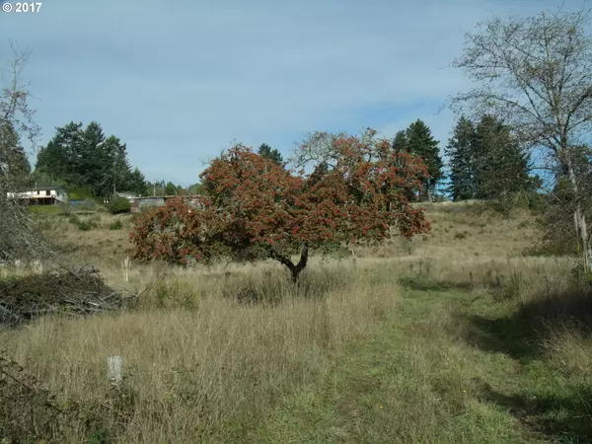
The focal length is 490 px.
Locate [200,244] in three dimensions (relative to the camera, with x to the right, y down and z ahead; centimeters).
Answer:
(-239, 56, 1240)

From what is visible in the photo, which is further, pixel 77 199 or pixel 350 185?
pixel 77 199

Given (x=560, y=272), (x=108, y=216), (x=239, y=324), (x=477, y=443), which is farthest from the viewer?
(x=108, y=216)

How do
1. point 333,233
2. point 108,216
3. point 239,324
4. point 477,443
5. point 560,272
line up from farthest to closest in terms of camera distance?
point 108,216
point 560,272
point 333,233
point 239,324
point 477,443

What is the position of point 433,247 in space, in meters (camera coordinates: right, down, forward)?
(10.96, 2.00, 39.31)

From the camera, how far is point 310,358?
6.63 metres

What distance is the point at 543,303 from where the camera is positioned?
991cm

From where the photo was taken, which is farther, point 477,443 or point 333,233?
point 333,233

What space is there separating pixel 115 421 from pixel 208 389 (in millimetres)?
989

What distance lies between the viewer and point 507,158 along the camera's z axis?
1236cm

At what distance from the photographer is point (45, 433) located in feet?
12.0

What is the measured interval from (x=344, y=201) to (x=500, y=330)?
4.33 metres

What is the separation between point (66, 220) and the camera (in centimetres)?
4600

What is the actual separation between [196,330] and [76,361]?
181 centimetres

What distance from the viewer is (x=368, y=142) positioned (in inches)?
497

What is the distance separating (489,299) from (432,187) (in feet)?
133

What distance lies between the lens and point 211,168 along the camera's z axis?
12742 millimetres

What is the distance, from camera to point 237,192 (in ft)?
38.9

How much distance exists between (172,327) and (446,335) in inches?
177

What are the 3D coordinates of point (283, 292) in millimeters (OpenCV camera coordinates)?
(-288, 1648, 11539)

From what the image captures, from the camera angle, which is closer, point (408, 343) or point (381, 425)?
point (381, 425)

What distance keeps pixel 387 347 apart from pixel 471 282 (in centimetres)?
990

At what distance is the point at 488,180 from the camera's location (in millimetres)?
12789
